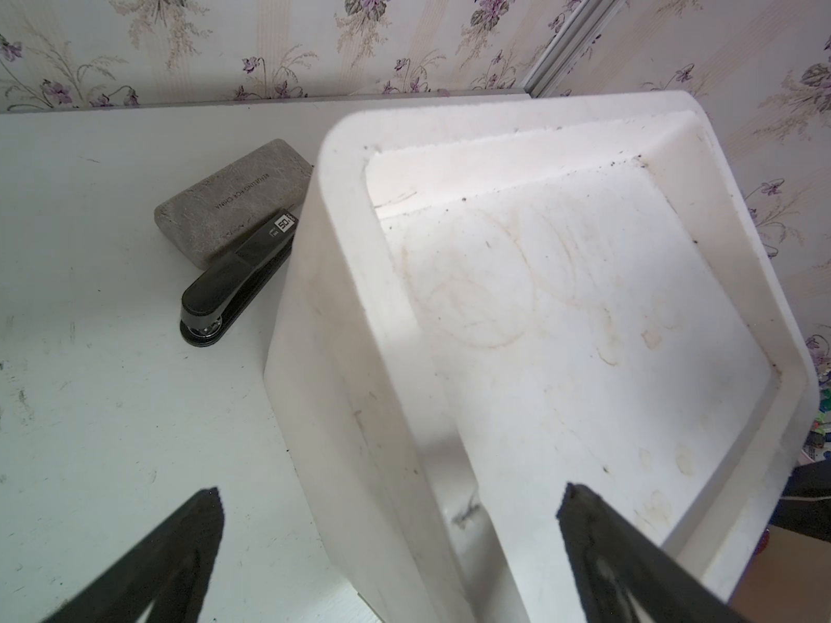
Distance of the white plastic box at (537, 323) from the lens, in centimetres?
~15.6 centimetres.

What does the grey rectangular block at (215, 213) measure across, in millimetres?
~67 millimetres.

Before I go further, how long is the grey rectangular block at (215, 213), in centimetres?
~16.0 centimetres.

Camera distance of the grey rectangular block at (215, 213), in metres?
~0.337 metres.

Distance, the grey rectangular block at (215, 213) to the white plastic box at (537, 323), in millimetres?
~312 millimetres.

